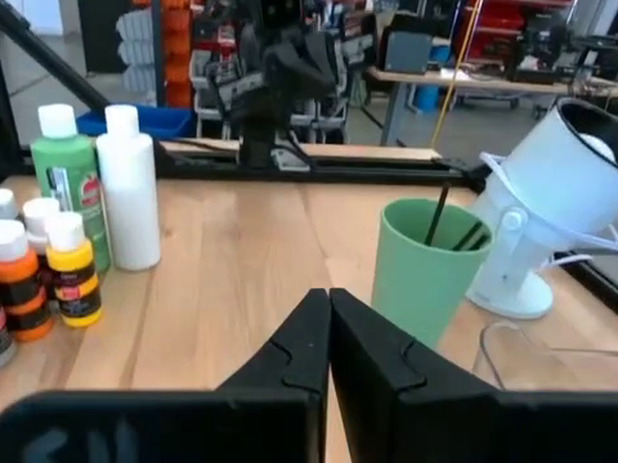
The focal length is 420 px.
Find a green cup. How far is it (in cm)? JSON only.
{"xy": [425, 274], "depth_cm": 30.7}
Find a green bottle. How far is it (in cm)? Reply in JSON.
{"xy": [61, 148], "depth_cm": 35.1}
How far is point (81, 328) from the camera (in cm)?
36.2
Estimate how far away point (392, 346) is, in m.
0.07
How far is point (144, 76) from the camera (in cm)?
232.2
